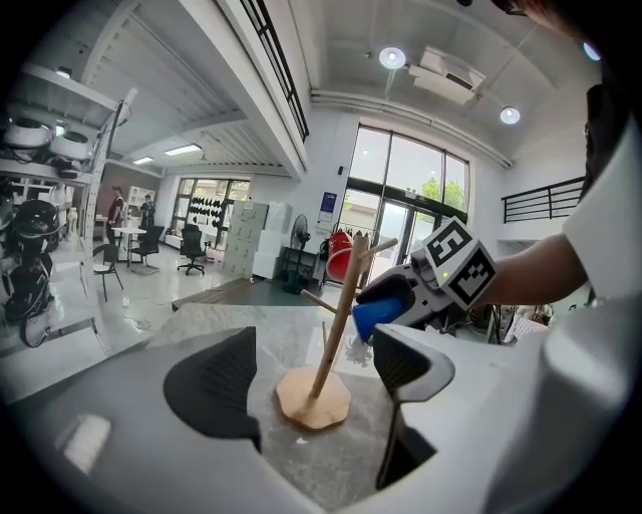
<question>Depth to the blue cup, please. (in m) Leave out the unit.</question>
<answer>0.20</answer>
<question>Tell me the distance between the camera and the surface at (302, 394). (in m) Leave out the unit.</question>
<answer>0.24</answer>
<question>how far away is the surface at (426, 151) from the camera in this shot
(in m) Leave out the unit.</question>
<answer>3.26</answer>
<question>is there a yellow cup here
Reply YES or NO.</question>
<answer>NO</answer>
